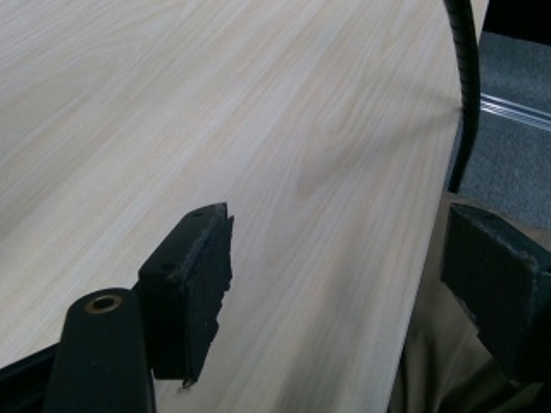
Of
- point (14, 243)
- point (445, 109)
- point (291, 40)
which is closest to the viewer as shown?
point (14, 243)

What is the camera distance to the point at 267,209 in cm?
19.5

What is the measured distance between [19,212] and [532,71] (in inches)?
62.46

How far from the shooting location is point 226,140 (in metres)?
0.22

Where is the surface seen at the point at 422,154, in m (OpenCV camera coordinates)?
(0.087, -0.031, 0.216)

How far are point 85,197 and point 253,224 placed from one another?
8.9 centimetres

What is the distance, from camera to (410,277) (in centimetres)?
17.1

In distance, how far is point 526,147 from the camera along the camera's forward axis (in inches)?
41.91

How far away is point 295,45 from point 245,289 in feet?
0.64

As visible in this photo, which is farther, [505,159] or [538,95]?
[538,95]

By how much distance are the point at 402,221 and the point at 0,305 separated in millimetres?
187

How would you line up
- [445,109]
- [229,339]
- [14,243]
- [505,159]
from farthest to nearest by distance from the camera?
[505,159] > [445,109] > [14,243] > [229,339]

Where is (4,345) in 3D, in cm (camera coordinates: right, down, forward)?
(-10.9, 5.6, 15.8)

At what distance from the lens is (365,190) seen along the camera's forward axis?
7.90 inches

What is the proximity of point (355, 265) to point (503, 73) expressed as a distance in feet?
4.69

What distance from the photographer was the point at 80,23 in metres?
0.29

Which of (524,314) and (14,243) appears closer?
(524,314)

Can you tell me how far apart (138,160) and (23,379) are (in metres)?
0.16

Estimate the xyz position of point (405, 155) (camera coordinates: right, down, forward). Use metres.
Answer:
(0.077, -0.030, 0.215)

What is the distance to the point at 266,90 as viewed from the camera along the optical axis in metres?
0.25

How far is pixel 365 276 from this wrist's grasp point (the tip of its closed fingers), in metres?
0.07

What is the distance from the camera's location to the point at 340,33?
0.29 meters

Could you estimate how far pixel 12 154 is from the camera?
0.715ft

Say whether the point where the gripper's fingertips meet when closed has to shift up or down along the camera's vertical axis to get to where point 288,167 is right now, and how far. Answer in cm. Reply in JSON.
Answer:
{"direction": "up", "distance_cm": 2.9}

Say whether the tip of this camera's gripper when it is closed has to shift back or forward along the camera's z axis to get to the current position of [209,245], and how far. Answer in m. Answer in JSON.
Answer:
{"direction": "back", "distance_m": 0.027}

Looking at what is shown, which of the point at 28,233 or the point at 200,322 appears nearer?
the point at 200,322

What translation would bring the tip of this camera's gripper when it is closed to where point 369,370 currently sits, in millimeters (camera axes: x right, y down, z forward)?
(19, 59, 36)
